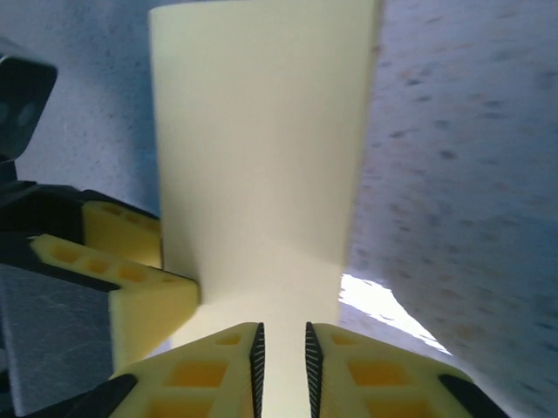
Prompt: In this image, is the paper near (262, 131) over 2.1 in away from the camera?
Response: yes

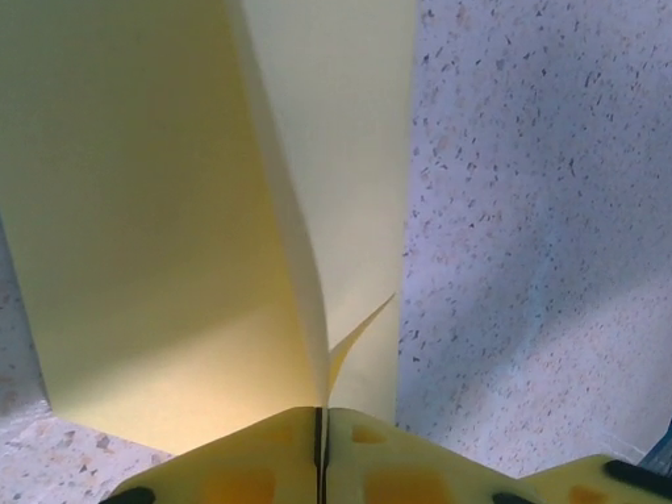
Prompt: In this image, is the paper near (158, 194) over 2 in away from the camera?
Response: yes

